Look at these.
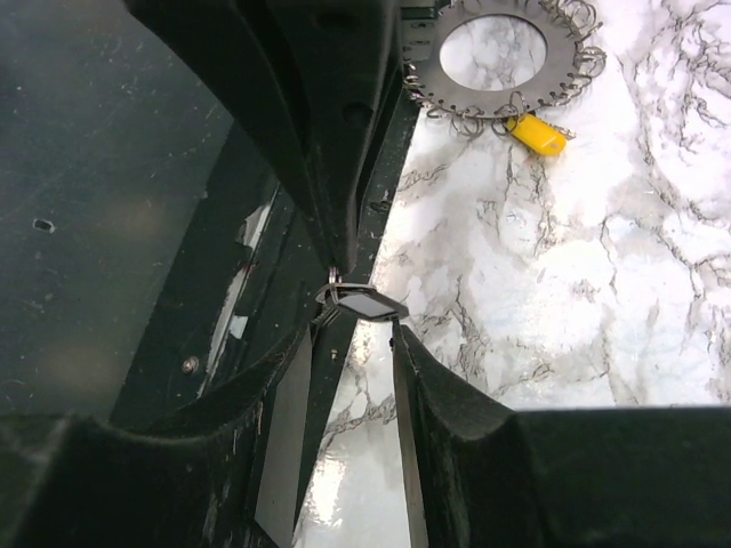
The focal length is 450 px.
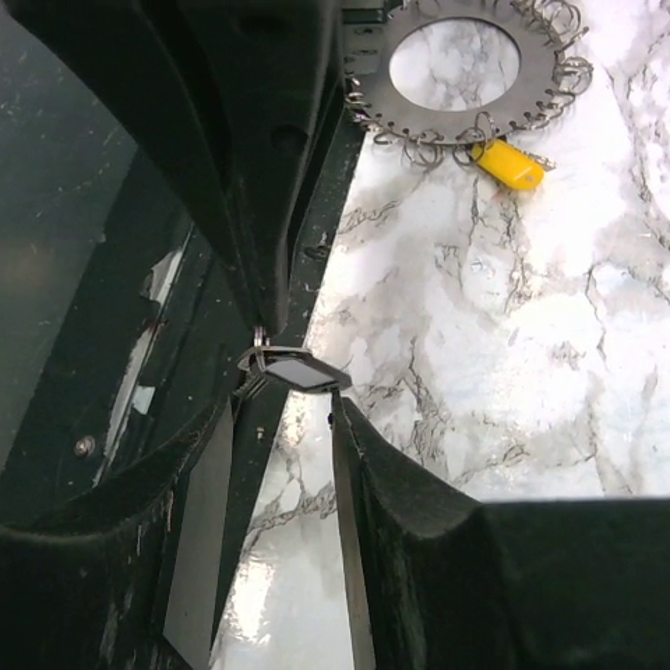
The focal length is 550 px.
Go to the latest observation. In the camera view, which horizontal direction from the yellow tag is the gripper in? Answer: left
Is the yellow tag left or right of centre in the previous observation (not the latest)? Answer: right
